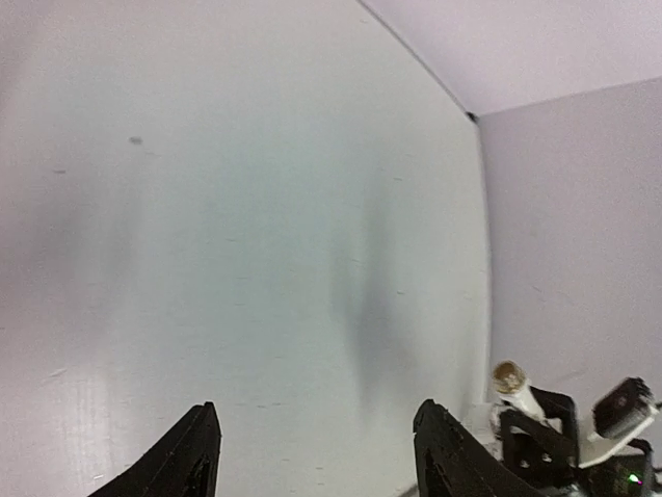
[request] Which is the more distant of the spot at pixel [236, 75] and the spot at pixel [387, 31]?
A) the spot at pixel [387, 31] B) the spot at pixel [236, 75]
[reply] A
[request] The spot at pixel [418, 342] or the spot at pixel [103, 456], farther from camera?
A) the spot at pixel [103, 456] B) the spot at pixel [418, 342]
[reply] B
[request] The spot at pixel [209, 131] and the spot at pixel [577, 190]: which one is nearer to the camera?
A) the spot at pixel [577, 190] B) the spot at pixel [209, 131]
[reply] B
[request] At what distance from the camera does the spot at pixel [611, 308] appear?
A) 108.7 cm B) 28.5 cm C) 14.6 cm D) 55.7 cm
[reply] D
[request] How far is it from the spot at pixel [418, 342] over to the spot at pixel [103, 456]?
A) 65.6 cm B) 40.7 cm C) 105.8 cm D) 25.3 cm
[reply] B
